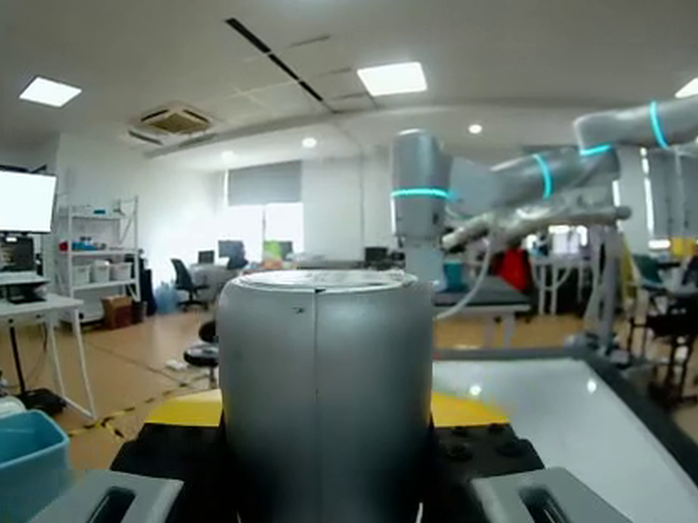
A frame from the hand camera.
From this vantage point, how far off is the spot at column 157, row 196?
The spot at column 157, row 196 sits about 4.77 metres away.

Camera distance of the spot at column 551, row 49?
It's roughly 2.26 metres from the lens.

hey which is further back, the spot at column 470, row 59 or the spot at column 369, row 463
The spot at column 470, row 59 is deeper.

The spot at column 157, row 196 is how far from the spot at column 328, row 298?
My estimate is 5.61 metres.

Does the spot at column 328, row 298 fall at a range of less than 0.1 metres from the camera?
Yes.

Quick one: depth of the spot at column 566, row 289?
Depth: 3.92 metres.

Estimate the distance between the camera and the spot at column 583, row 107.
It's roughly 3.20 metres from the lens.

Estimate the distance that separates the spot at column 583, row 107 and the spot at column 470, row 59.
I'd say 1.77 metres.

